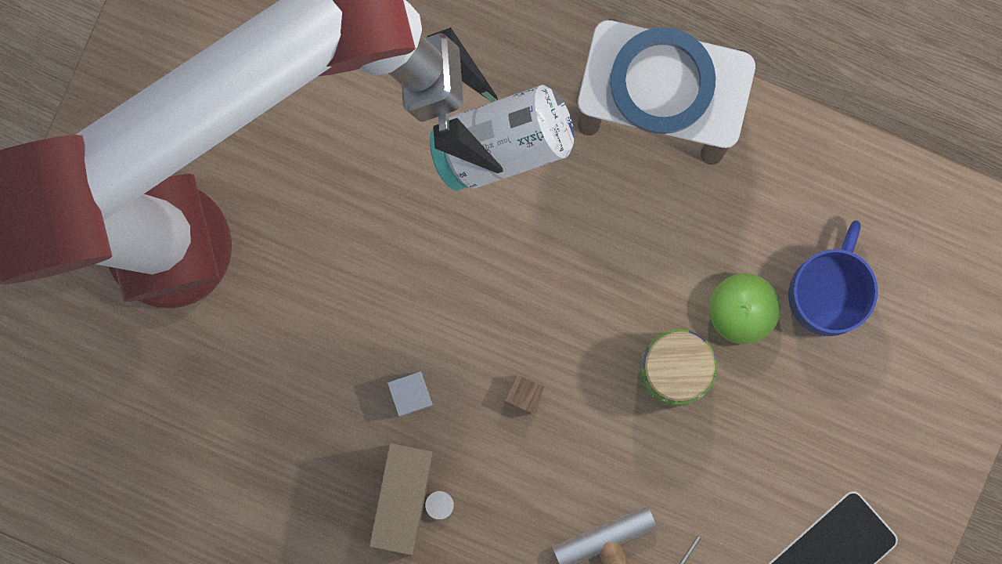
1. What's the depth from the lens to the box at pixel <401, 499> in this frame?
14.0 ft
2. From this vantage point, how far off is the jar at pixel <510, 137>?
13.2 ft
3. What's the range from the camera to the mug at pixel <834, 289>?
14.4 ft
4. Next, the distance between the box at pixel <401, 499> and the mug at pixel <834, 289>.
1.7 ft
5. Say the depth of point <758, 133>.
14.4 ft
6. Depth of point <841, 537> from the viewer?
14.3 ft
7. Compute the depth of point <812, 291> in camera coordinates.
14.4 ft
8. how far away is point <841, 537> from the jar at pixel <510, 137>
2.1 ft
